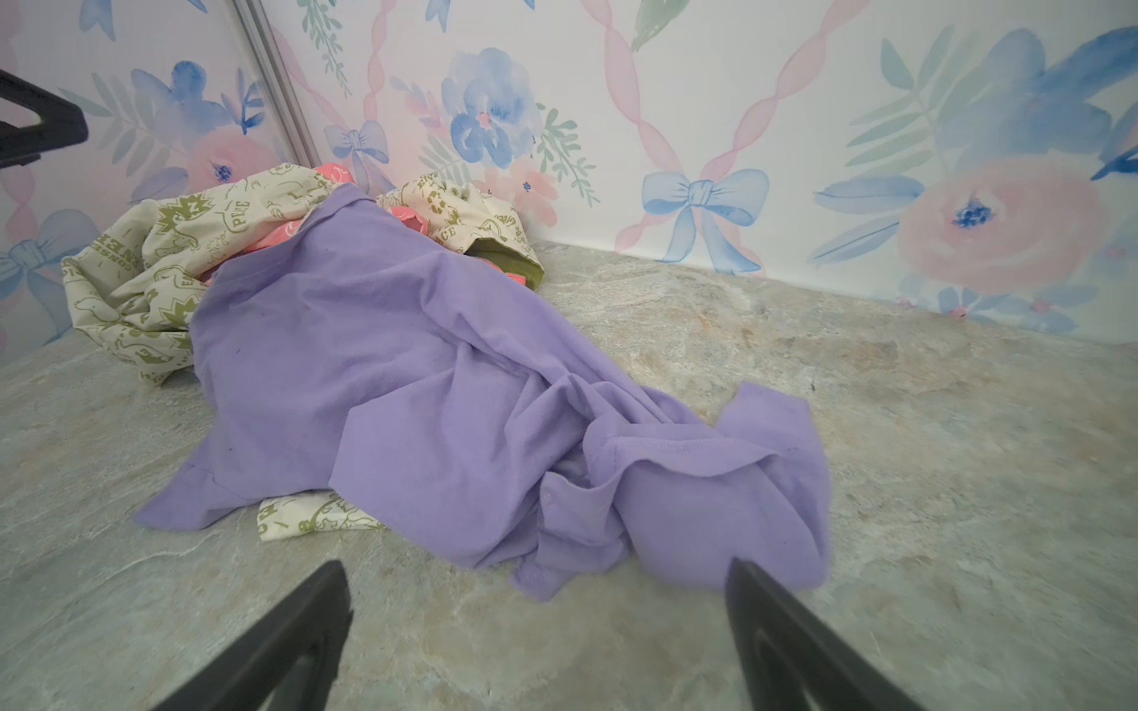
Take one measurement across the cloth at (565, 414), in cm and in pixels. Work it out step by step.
Physical size ≈ 49.4 cm
Edge pixels: (195, 345), (825, 463)
Apparent size = √((825 - 195)² + (463 - 345)²) = 641 px
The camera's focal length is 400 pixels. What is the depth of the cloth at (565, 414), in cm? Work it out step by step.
Depth = focal length × physical size / apparent size = 400 × 49.4 / 641 = 30.8 cm
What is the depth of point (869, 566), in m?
0.246
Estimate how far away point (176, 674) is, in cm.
22.9
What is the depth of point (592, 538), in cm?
23.6
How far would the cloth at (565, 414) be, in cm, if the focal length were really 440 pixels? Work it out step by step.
Depth = focal length × physical size / apparent size = 440 × 49.4 / 641 = 33.9 cm
